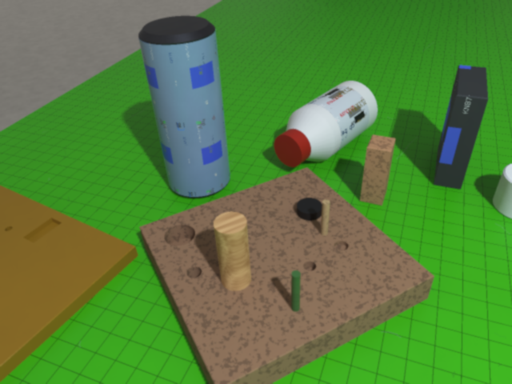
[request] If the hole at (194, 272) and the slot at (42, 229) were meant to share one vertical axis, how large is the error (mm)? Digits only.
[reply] 134
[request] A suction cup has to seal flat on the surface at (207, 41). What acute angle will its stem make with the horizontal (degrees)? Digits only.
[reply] 1
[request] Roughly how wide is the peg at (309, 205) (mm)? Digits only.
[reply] 18
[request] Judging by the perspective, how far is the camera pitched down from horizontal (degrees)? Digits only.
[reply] 37
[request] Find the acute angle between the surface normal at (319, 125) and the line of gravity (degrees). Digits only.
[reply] 47
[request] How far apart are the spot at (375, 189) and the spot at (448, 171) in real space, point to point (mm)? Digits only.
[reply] 65
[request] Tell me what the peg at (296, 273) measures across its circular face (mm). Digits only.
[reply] 5
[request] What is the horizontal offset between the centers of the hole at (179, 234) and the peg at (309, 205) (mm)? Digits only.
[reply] 92
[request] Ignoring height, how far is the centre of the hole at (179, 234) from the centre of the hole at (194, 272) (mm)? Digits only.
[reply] 37
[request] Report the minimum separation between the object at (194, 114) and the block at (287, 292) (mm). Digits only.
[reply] 28
